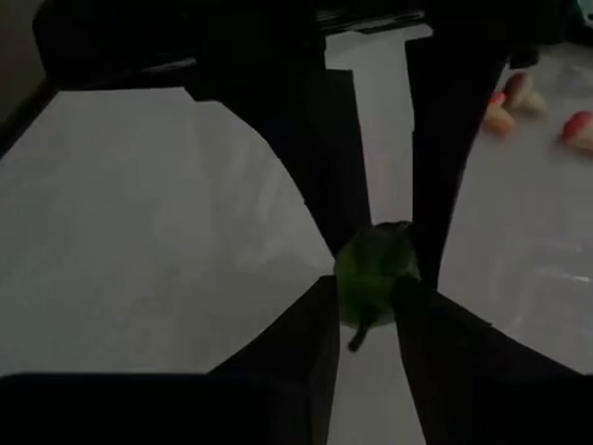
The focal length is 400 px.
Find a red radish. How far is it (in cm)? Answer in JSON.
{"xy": [524, 98], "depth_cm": 30.7}
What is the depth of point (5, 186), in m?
0.223
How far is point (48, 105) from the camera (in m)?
0.256
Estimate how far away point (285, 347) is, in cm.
6.6
